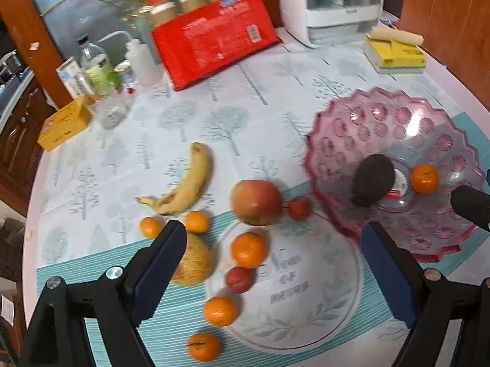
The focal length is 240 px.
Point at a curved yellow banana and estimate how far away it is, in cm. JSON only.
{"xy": [190, 188], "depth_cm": 33.6}
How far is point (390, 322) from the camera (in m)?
0.225
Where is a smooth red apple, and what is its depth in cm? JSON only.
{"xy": [255, 200], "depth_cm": 28.4}
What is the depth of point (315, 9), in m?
0.465
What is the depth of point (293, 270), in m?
0.284
